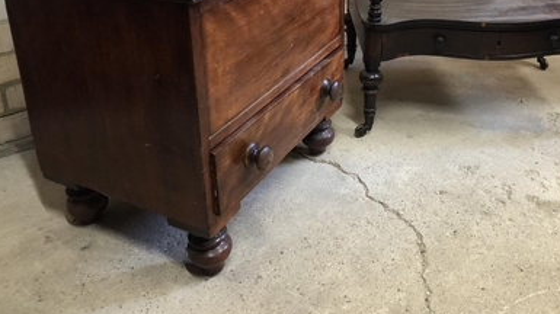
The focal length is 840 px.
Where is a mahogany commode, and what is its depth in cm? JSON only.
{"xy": [178, 60], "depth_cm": 129.7}
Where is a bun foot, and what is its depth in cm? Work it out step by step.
Position in the image: (208, 253)
Opposite edges: (189, 272), (227, 234)
Span in pixels = √((227 − 189)² + (272 − 234)²) = 54 px
Real span ≈ 9.3 cm
Distance from the camera = focal length × real span / span in pixels = 840 × 9.3 / 54 = 144.7 cm
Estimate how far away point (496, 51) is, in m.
1.84
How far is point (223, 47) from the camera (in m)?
1.35
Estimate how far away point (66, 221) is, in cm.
161.4
